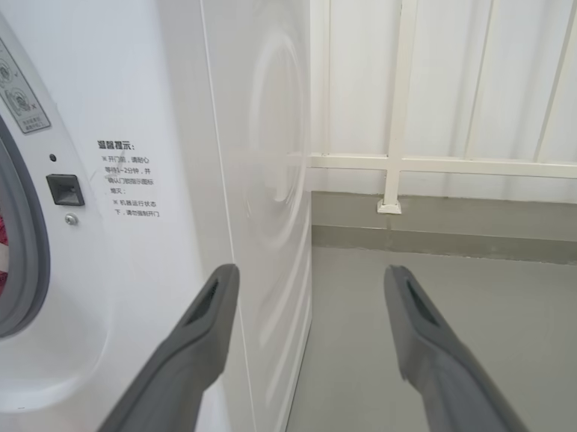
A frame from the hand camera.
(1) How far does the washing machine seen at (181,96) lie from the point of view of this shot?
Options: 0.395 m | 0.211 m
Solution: 0.211 m
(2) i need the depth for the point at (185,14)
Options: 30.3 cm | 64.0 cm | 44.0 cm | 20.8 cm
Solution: 20.8 cm
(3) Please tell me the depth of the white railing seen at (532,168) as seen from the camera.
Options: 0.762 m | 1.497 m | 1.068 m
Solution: 1.068 m
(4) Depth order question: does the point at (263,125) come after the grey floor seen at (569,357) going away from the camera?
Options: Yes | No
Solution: No
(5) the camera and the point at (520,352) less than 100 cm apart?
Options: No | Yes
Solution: Yes
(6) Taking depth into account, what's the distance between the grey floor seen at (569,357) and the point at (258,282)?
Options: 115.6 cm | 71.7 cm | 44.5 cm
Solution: 71.7 cm
